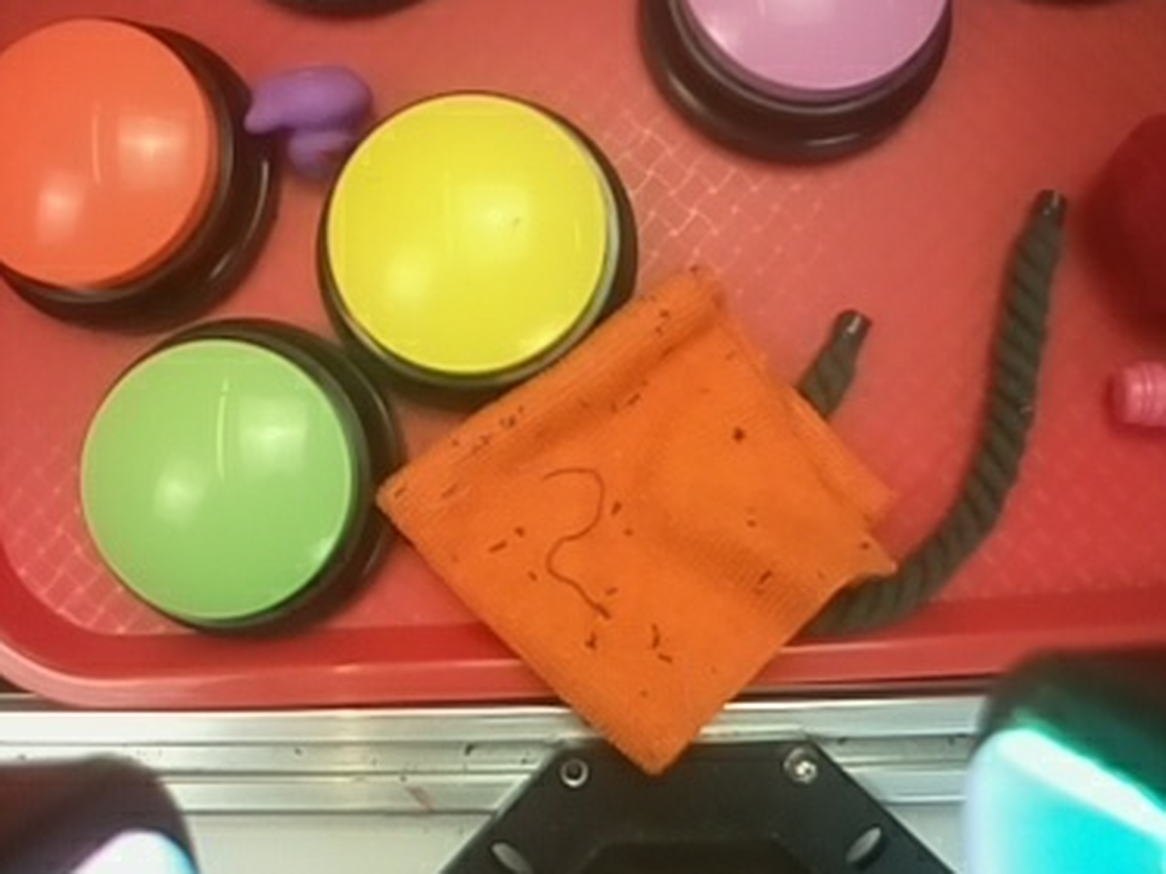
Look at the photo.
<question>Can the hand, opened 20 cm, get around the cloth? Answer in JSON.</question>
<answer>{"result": true}</answer>
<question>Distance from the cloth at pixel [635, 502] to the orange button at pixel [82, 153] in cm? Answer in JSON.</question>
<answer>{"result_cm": 16.5}</answer>
